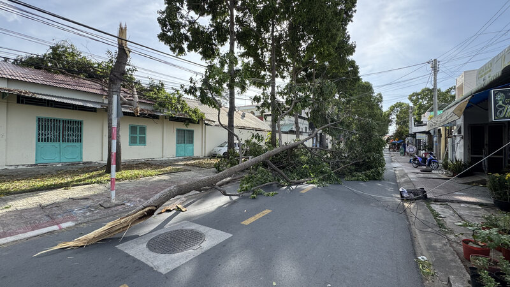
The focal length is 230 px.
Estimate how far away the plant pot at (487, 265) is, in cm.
267.6
